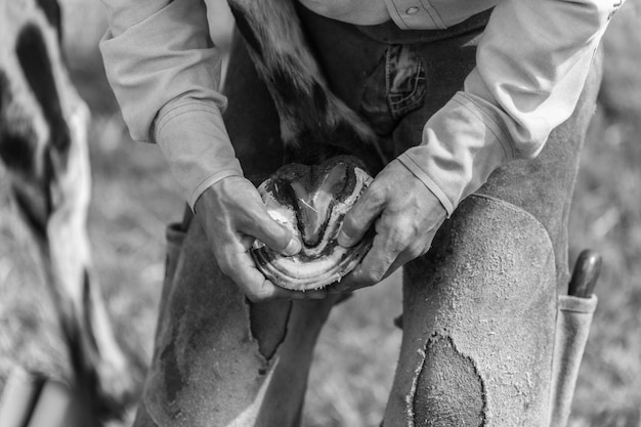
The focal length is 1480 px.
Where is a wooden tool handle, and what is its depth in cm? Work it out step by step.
Pixel: (585, 274)
Edges: (578, 296), (593, 251)
Size in the image = √((593 - 578)² + (296 - 251)²) = 47 px
True size ≈ 5.0 cm
Depth = focal length · true size / size in the image = 1480 · 5.0 / 47 = 157.4 cm
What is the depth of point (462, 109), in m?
1.362
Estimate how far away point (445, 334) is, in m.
1.430
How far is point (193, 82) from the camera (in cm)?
147.0
